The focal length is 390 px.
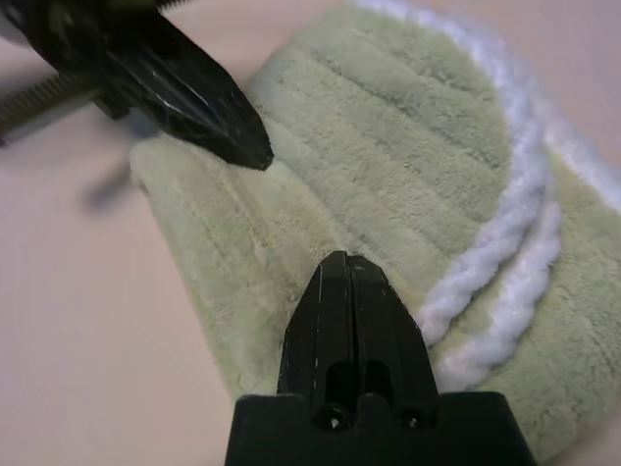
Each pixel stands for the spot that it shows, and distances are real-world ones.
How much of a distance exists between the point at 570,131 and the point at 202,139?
0.146 meters

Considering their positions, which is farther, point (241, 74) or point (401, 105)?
point (241, 74)

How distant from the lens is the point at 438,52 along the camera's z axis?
14.1 cm

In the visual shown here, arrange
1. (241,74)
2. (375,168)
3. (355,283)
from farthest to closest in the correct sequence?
(241,74)
(375,168)
(355,283)

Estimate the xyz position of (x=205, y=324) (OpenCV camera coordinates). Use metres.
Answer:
(-0.033, 0.028, 0.120)

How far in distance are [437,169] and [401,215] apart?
21 mm

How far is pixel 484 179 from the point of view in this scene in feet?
0.418

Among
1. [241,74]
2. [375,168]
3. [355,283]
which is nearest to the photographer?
[355,283]

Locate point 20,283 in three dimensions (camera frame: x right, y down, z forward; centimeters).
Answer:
(-10.8, 1.9, 14.2)

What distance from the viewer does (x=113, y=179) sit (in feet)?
0.559

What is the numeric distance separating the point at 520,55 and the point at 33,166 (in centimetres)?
25.2

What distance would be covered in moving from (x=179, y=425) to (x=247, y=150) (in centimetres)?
9.7

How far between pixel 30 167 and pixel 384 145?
0.160 meters

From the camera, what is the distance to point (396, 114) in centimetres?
14.4

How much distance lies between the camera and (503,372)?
0.104 metres

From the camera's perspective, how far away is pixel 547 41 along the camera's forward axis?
0.693 ft

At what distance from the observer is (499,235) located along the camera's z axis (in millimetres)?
119

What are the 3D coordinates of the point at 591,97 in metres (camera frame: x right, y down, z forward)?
(0.135, -0.065, 0.186)

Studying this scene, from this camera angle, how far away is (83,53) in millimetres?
152

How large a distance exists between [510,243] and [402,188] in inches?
1.49

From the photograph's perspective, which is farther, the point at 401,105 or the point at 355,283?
the point at 401,105

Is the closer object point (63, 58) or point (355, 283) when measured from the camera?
point (355, 283)

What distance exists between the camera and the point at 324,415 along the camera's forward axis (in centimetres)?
6.5
